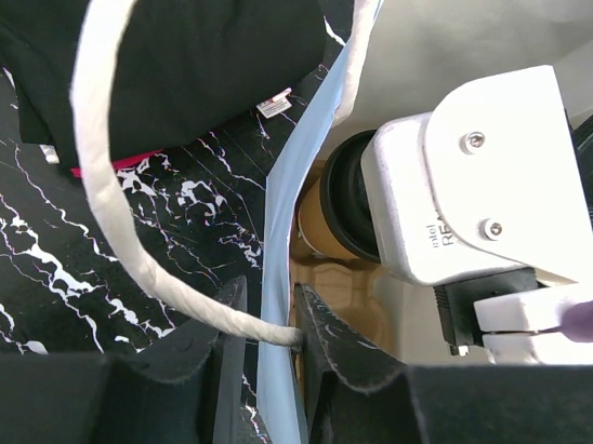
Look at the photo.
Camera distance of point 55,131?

0.298 meters

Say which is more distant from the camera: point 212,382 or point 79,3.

Point 79,3

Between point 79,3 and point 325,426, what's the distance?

0.381 meters

